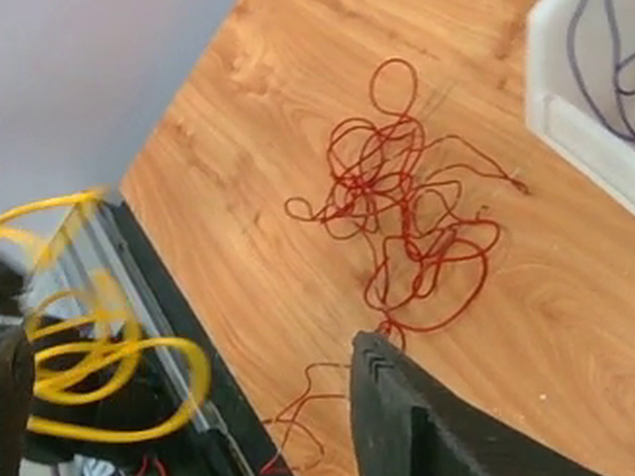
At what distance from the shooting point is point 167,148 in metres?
0.76

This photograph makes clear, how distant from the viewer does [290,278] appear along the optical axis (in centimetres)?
57.2

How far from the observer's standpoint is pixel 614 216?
1.383 feet

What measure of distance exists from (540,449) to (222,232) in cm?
56.3

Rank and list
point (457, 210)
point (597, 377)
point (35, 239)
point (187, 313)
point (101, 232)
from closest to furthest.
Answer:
1. point (597, 377)
2. point (457, 210)
3. point (187, 313)
4. point (101, 232)
5. point (35, 239)

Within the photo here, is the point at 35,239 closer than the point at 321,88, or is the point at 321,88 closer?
the point at 321,88

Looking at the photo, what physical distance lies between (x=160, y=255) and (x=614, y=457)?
425mm

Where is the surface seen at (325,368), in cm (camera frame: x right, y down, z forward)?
(0.4, 8.1, 52.1)

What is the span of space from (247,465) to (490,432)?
0.46 meters

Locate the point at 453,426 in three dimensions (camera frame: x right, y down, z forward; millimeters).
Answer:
(16, 22, 99)

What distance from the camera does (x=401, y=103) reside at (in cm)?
55.7

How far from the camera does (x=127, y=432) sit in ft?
1.86

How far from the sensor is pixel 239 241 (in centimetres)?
62.8

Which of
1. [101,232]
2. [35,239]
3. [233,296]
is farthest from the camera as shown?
[35,239]

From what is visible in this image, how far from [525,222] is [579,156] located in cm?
6.1

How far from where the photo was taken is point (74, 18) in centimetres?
74.6

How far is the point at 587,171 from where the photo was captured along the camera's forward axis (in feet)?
1.32

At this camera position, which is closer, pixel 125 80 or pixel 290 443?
pixel 290 443

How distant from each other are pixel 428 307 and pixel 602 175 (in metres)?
0.13

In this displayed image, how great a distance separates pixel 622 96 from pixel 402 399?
13.84 inches

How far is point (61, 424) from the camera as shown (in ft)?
1.71

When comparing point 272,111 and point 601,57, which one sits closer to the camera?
point 601,57

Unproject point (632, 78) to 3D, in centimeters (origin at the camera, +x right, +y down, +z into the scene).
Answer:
(15.2, -7.7, 42.4)
